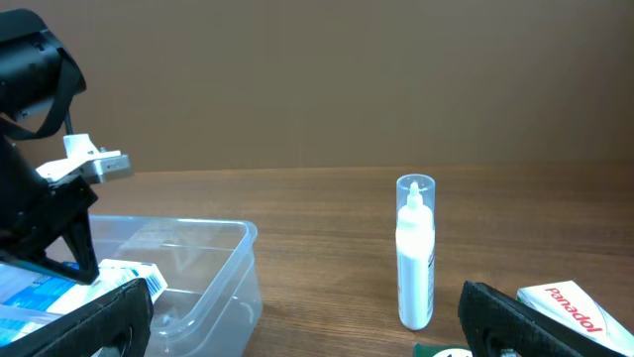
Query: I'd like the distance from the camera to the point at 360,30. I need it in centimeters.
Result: 53.1
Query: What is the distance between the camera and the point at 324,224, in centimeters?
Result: 47.4
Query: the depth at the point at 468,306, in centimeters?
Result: 9.2
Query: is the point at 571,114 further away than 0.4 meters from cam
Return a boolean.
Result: true
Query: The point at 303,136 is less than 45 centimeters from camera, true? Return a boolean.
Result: false
